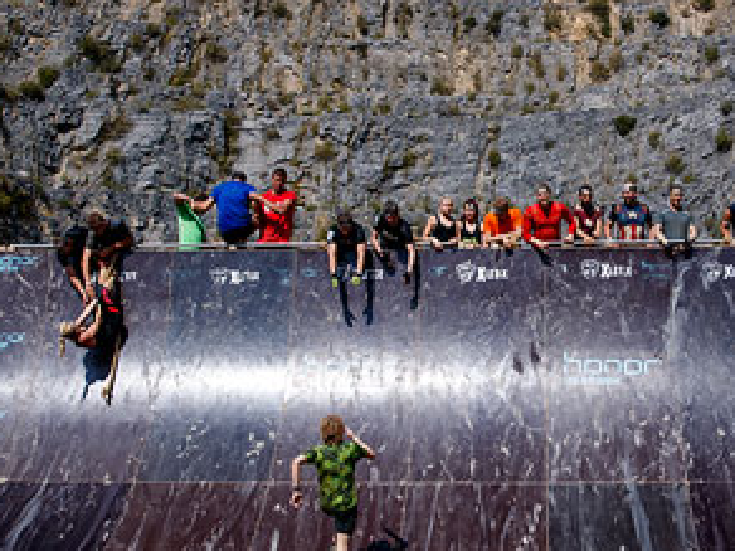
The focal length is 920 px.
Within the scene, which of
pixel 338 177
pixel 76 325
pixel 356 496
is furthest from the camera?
pixel 338 177

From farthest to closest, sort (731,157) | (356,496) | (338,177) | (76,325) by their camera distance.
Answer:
(338,177), (731,157), (76,325), (356,496)

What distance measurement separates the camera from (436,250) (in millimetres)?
8535

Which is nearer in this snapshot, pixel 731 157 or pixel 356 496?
pixel 356 496

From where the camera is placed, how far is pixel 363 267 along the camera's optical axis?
28.0ft

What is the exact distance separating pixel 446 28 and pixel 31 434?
3687cm

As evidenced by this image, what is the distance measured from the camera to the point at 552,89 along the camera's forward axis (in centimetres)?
3960

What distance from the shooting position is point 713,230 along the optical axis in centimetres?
2822

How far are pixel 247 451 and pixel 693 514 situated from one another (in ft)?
12.2

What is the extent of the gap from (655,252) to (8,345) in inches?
237

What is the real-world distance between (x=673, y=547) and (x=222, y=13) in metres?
38.9

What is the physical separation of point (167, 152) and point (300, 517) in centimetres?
3092

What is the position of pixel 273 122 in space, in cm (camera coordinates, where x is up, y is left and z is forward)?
(634, 379, 3870)

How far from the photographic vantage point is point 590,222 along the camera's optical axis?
9831mm

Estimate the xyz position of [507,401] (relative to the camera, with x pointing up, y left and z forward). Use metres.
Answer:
(-1.09, -1.22, 7.88)

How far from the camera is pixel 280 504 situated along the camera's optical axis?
7617 millimetres

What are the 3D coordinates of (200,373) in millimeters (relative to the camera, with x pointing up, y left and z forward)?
(-876, 1468, 8440)

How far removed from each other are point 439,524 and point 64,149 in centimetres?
3249

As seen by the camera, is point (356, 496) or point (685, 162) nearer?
point (356, 496)

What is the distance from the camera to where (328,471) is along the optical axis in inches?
262

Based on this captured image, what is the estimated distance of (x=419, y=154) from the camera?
3725cm

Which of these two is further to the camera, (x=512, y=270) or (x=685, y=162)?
(x=685, y=162)

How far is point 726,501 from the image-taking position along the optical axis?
7.11 metres
